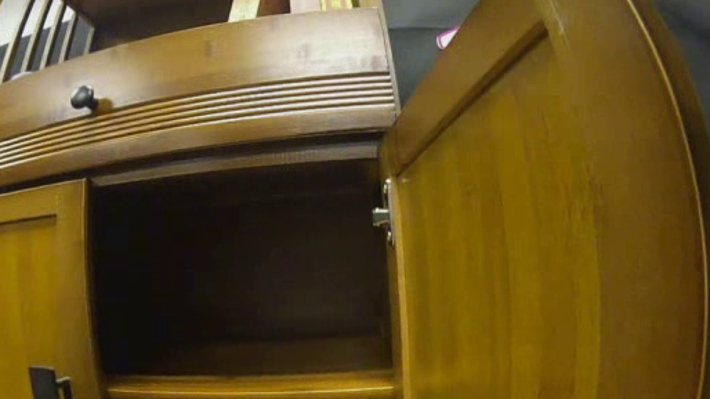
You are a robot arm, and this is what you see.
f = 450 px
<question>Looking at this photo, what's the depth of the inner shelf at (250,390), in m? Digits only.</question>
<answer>0.368</answer>
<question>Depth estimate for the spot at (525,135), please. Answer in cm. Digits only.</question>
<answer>14.2</answer>
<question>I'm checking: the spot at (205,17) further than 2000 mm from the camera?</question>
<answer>no</answer>
